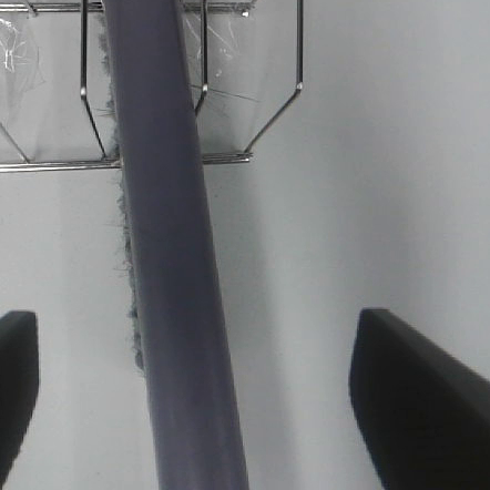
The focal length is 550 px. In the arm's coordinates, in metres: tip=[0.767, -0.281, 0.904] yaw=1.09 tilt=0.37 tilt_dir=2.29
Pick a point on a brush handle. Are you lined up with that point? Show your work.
Brush handle: pixel (179, 302)
Going straight down, the gripper lands at: (163, 293)
Gap right in the image ≈ 0.005 m
Gap up in the image ≈ -0.002 m
Image right, in the arm's axes = (cos(yaw), sin(yaw)) = (cos(1.09), sin(1.09)) = (0.462, 0.887)
Image up, in the arm's axes = (-sin(yaw), cos(yaw)) = (-0.887, 0.462)
Move = gap right × image right + gap up × image up = 0.005 × (0.462, 0.887) + (-0.002) × (-0.887, 0.462) = (0.004, 0.004) m
Goal = tip + move = (0.767, -0.281) + (0.004, 0.004) = (0.771, -0.277) m
Length of the move = √(0.004² + 0.004²) = 0.006 m
Lined up (within 0.02 m)? 0.006 < 0.02, so yes
